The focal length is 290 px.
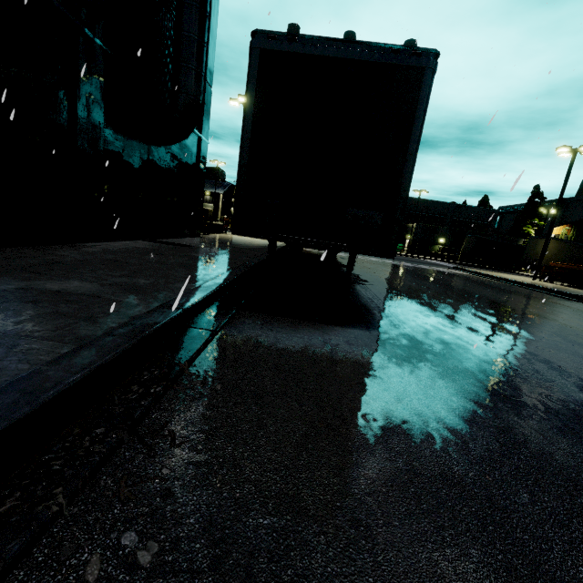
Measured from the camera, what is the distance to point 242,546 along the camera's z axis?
51.6 inches

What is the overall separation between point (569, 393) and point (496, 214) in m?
61.7

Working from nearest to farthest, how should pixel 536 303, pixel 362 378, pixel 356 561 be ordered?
pixel 356 561 < pixel 362 378 < pixel 536 303

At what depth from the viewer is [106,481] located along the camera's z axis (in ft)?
4.98

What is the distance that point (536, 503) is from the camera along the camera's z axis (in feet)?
5.88

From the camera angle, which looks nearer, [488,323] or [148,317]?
[148,317]

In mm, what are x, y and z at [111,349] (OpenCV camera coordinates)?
(-1418, 456, 2297)

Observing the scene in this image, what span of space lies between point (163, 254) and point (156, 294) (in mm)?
4180

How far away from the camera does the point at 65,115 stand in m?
6.83

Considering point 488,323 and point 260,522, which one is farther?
point 488,323

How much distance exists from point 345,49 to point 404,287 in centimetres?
780

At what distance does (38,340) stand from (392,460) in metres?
2.81

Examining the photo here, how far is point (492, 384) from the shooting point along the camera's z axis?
339cm

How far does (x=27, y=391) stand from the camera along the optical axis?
5.50ft

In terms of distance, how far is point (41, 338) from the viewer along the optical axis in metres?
2.35

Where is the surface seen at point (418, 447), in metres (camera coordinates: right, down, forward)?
(0.93, 1.14, 2.13)

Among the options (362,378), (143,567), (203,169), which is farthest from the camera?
(203,169)

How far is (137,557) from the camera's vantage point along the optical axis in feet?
3.97

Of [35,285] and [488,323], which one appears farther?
[488,323]

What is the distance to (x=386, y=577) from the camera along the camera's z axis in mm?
1274

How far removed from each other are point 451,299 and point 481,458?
8.09 metres

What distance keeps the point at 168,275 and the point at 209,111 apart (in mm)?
13026

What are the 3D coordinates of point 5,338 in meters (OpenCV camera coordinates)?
(-2.23, 0.37, 2.27)
